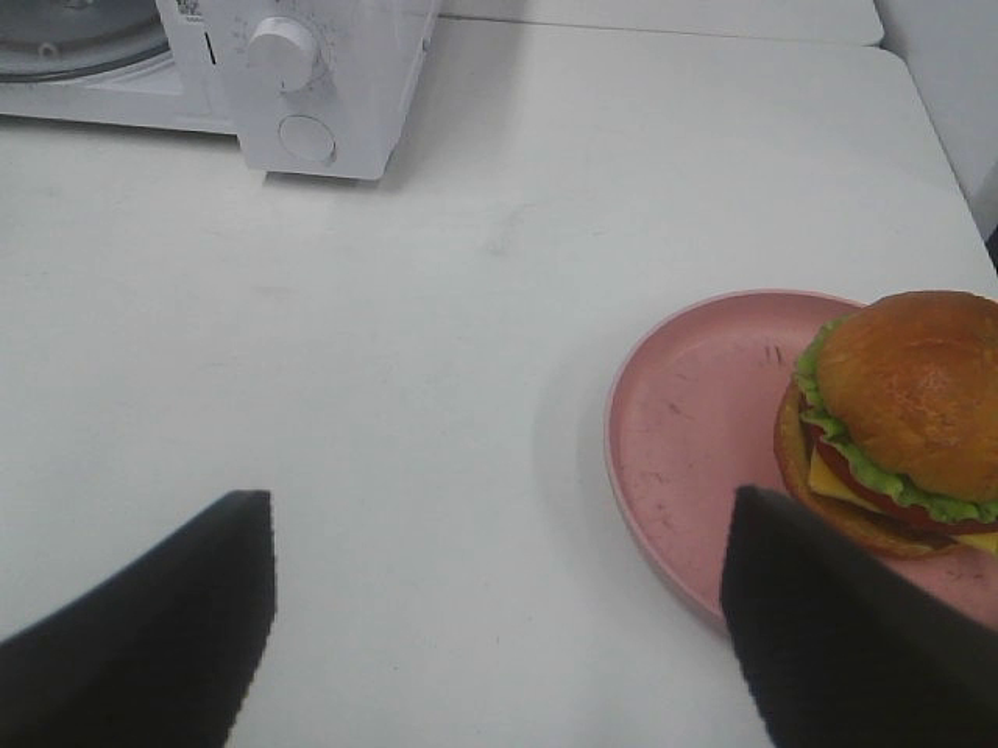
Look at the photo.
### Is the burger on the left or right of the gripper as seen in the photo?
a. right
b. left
a

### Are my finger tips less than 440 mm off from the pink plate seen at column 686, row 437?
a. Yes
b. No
a

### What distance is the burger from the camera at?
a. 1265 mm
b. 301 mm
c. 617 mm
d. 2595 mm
b

